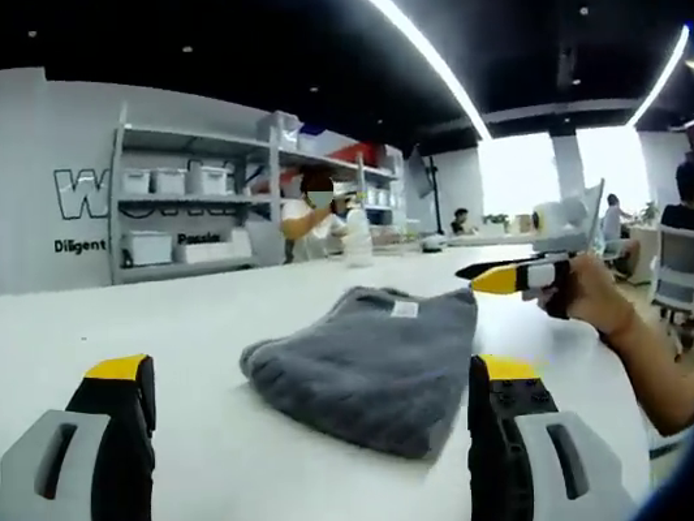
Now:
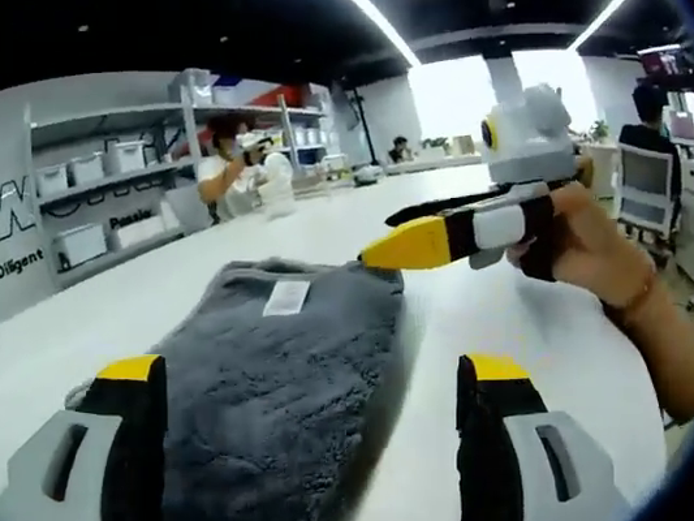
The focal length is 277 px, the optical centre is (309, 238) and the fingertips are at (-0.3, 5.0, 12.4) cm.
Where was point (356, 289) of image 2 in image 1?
[452, 310]
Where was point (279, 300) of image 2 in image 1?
[400, 311]
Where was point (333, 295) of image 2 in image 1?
[436, 312]
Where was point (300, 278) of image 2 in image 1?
[411, 301]
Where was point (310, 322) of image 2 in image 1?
[420, 327]
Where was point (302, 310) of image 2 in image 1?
[417, 318]
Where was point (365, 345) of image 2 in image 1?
[455, 348]
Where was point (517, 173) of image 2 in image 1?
[551, 246]
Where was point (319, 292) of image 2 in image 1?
[426, 310]
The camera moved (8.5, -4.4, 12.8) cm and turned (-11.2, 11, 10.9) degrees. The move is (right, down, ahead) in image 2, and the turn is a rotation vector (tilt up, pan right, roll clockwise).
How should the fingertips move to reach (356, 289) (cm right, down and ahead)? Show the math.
In image 1: (452, 310)
Lens distortion: significant, but it mostly cancels in the depth
Corrected for the turn = (452, 310) rotated by (11.2, -11, -10.9) degrees = (393, 231)
Disparity in y = 231 - 289 = -58 px
Pixels from centre = 231 - 238 = -7 px
Depth = (focal length * move down - pixels from centre * move ahead) / disparity = (277 * (-4.4) - (-7) * 12.8) / (-58) = (-1218.8 - (-89.6)) / (-58) = -1129.2 / (-58) = 19.5 cm
Right of the camera = (x - centre x) * depth / focal length = (356 - 309) * 19.5 / 277 = 3.3 cm
Down from the camera = (y - centre y) * depth / focal length = (289 - 238) * 19.5 / 277 = 3.6 cm
Offset = (right, down, depth) - fingertips = (3.3, 3.6, 19.5) - (-0.3, 5.0, 12.4) = (3.6, -1.4, 7.1) cm
Would the fingertips close on that exact spot? no
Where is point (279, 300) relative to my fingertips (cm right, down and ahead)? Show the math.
In image 1: (400, 311)
Lens distortion: too large to triangulate
Depth ~ 21.0 cm
Right of the camera = (x - centre x) * depth / focal length = (279 - 309) * 21.0 / 277 = -2.3 cm
Down from the camera = (y - centre y) * depth / focal length = (300 - 238) * 21.0 / 277 = 4.7 cm
Offset = (right, down, depth) - fingertips = (-2.3, 4.7, 21.0) - (-0.3, 5.0, 12.4) = (-2.0, -0.3, 8.6) cm
Would the fingertips close on that exact spot? no
